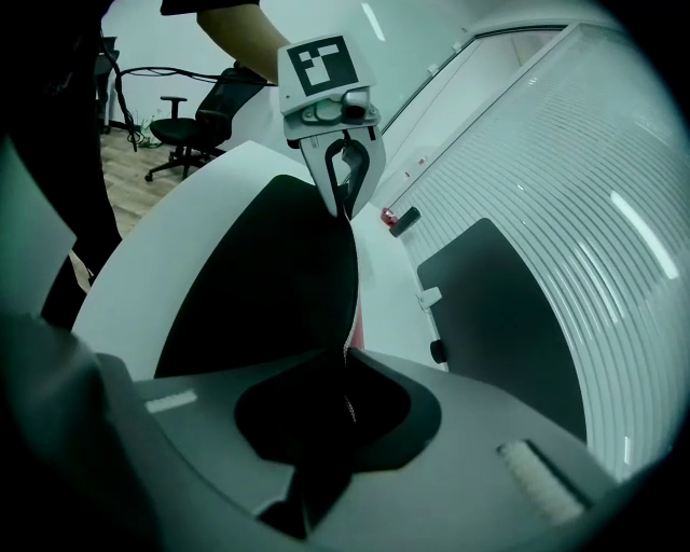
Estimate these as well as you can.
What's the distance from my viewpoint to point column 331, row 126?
Somewhere near 5.5 inches.
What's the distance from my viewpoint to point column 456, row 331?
Somewhere near 11.8 inches.
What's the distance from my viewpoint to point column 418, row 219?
Somewhere near 19.6 inches.
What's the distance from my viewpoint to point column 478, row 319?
Somewhere near 10.6 inches.
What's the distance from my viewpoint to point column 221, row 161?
Somewhere near 10.5 inches.
